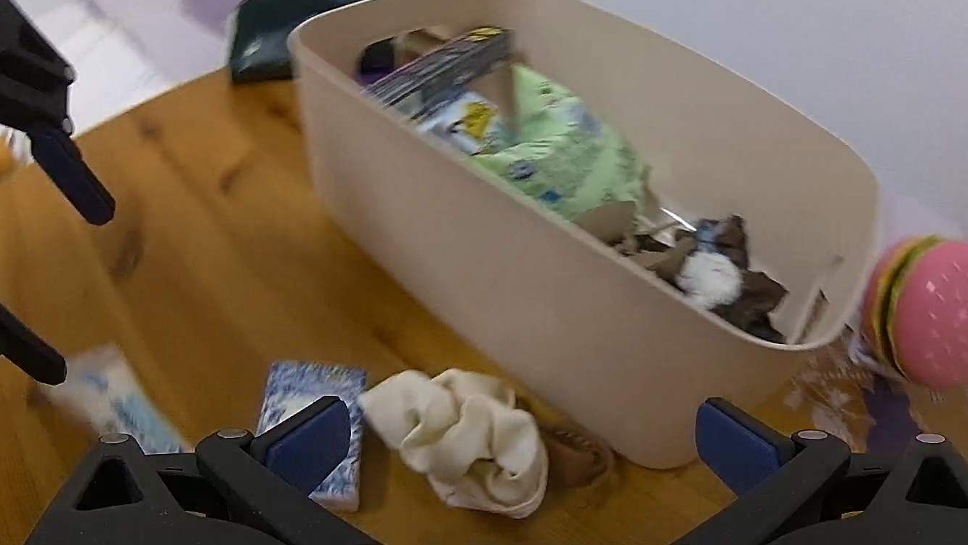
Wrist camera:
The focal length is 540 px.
In real life, the bigger of the beige bin at (571, 290) and the crumpled cream cloth at (469, 443) is the beige bin.
Taking the crumpled cream cloth at (469, 443) as reference, the blue-white tissue pack appears on the left side in the photo.
To place the pink burger-shaped toy at the blue-white tissue pack, the robot would have to move it horizontally to the left in the image.
